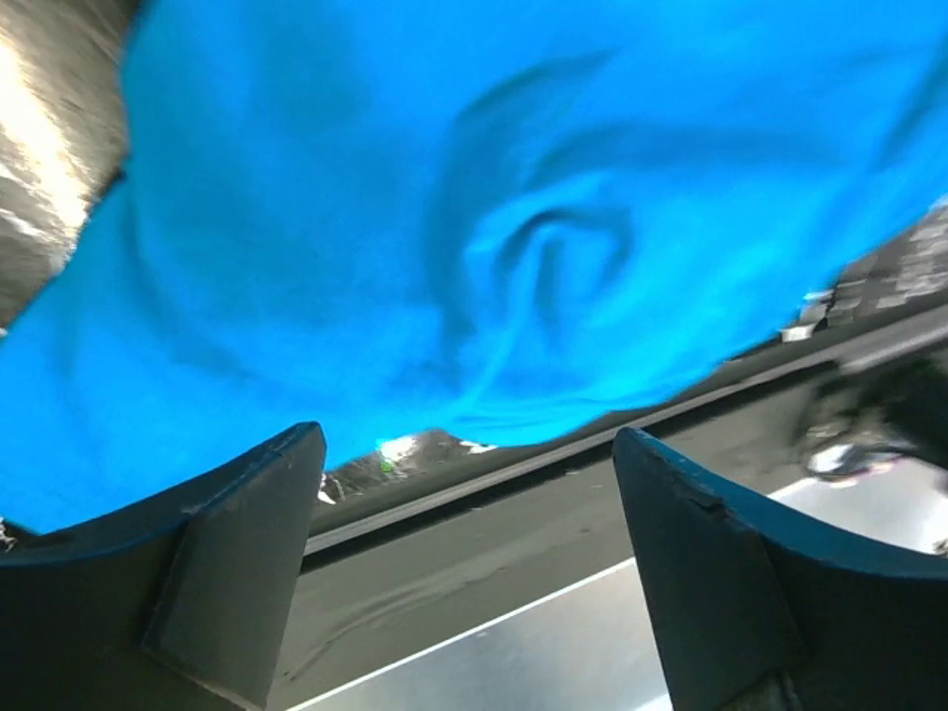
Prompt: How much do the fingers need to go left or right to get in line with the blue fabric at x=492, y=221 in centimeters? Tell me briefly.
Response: Around 0.7 centimetres to the right.

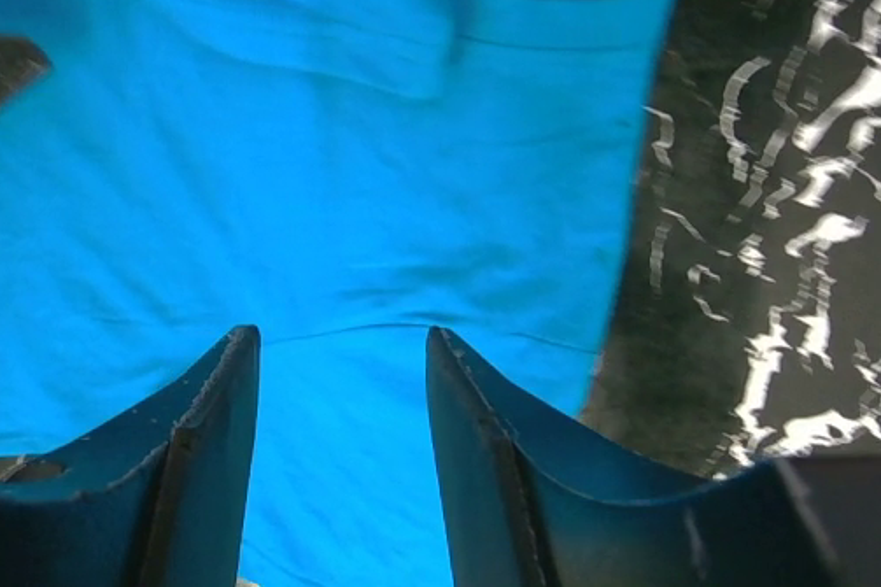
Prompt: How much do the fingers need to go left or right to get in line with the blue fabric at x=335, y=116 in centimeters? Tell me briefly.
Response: Around 0.3 centimetres to the left.

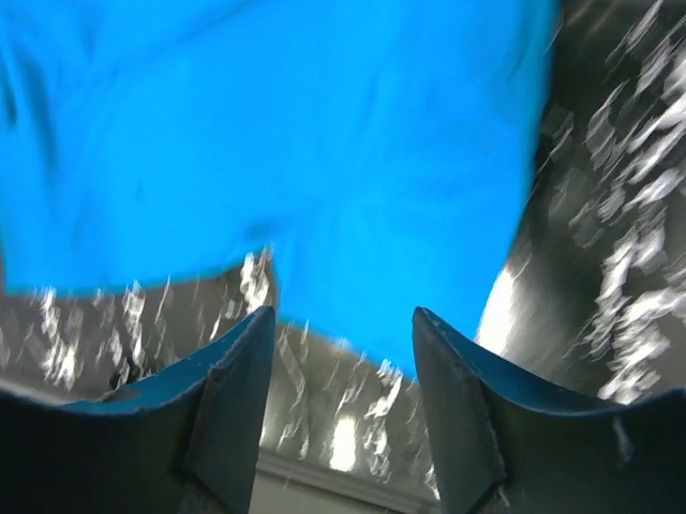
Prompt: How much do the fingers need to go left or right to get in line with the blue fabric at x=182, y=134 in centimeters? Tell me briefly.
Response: Around 14.4 centimetres to the left.

